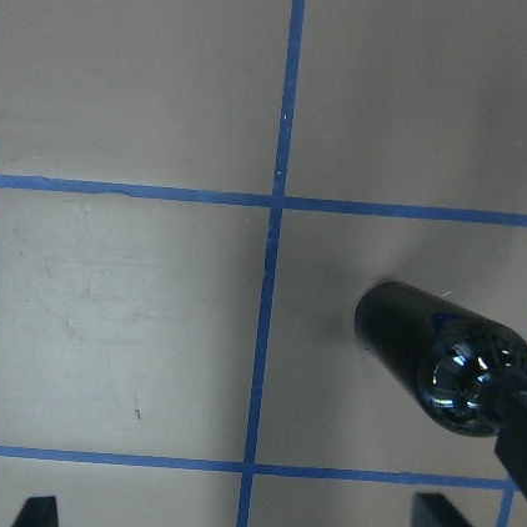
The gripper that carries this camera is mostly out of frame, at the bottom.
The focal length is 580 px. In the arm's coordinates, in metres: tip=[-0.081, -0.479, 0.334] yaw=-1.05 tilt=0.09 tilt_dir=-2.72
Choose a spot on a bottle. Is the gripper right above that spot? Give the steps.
Bottle: at (445, 355)
Going straight down, the gripper lands at: (203, 292)
Offset right in the picture: about 0.139 m
Offset up in the picture: about -0.011 m
Picture right, in the arm's axes = (cos(yaw), sin(yaw)) = (cos(-1.05), sin(-1.05)) = (0.498, -0.867)
Picture up, in the arm's axes = (-sin(yaw), cos(yaw)) = (0.867, 0.498)
Move = offset right * picture right + offset up * picture up = 0.139 * (0.498, -0.867) + (-0.011) * (0.867, 0.498) = (0.060, -0.126) m
Goal = tip + move = (-0.081, -0.479) + (0.060, -0.126) = (-0.021, -0.605) m
Distance to move = sqrt(0.060^2 + (-0.126)^2) = 0.140 m
Lined up (within 0.02 m)? 0.140 >= 0.02, so no
